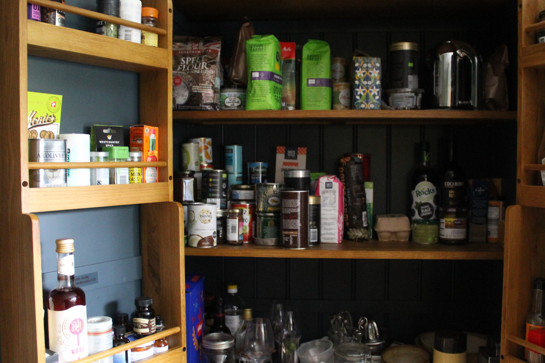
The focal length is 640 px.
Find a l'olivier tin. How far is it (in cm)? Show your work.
Location: (49, 156)
Edge pixels: (47, 139), (47, 187)
Span in pixels = 187 - 139 = 48 px
Actual span: about 9.7 cm
Distance = focal length * actual span / span in pixels = 640 * 9.7 / 48 = 129.3 cm
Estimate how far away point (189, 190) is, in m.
1.737
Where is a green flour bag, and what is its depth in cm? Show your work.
Location: (263, 73)
Edge pixels: (262, 35), (264, 108)
Span in pixels = sqrt((264 - 262)^2 + (108 - 35)^2) = 73 px
Actual span: about 19.3 cm
Distance = focal length * actual span / span in pixels = 640 * 19.3 / 73 = 169.2 cm
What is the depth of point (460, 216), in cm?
172.7
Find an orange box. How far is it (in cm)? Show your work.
Location: (147, 148)
Edge pixels: (141, 124), (152, 182)
Span in pixels = sqrt((152 - 141)^2 + (182 - 124)^2) = 59 px
Actual span: about 13.8 cm
Distance = focal length * actual span / span in pixels = 640 * 13.8 / 59 = 149.7 cm
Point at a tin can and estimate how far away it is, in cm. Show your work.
Location: (294, 219)
Edge pixels: (294, 190), (294, 249)
Span in pixels = 249 - 190 = 59 px
Actual span: about 15.1 cm
Distance = focal length * actual span / span in pixels = 640 * 15.1 / 59 = 163.8 cm
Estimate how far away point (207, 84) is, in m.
1.729
